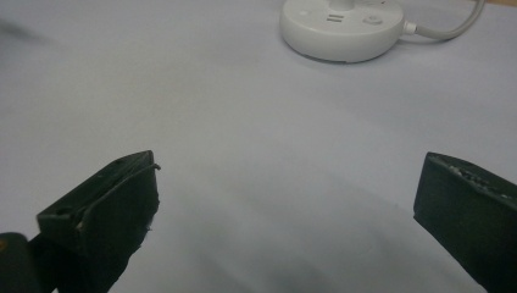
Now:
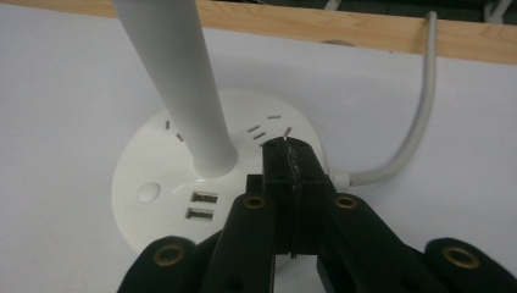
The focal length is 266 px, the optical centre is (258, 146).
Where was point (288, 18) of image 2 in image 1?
out of view
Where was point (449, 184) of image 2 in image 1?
[477, 51]
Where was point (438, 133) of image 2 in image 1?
[476, 33]
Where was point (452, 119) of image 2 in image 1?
[489, 28]
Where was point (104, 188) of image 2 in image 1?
[260, 29]
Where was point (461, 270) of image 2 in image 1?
on the gripper
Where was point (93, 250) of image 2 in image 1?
[259, 47]
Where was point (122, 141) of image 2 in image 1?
[268, 13]
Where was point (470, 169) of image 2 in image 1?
[493, 47]
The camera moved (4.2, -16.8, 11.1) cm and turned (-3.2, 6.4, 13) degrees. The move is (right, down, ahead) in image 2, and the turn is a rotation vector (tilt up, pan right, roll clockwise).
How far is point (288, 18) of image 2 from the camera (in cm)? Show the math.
In image 1: out of view, so can't triangulate
Estimated depth ≈ 31.5 cm
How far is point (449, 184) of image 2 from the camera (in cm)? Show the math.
In image 1: (477, 51)
Lens distortion: small
Without the rotation = (477, 51) rotated by (3.2, -6.4, -13) degrees = (410, 0)
Shift in y = 0 − 184 = -184 px
Pixels from centre = 0 − 146 = -146 px
Depth = (focal length × move down − pixels from centre × move ahead) / shift = (266 × (-16.8) − (-146) × 11.1) / (-184) = (-4468.8 − (-1620.6)) / (-184) = -2848.2 / (-184) = 15.5 cm
